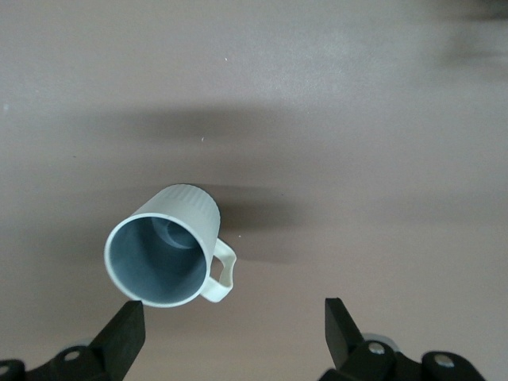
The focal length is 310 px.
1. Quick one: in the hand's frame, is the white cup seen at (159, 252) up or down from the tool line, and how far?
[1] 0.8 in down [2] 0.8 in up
[1] 0.8 in down
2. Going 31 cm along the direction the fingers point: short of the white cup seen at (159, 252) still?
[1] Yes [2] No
[2] No
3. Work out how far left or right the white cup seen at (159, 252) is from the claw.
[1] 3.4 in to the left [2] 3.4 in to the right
[1] 3.4 in to the left
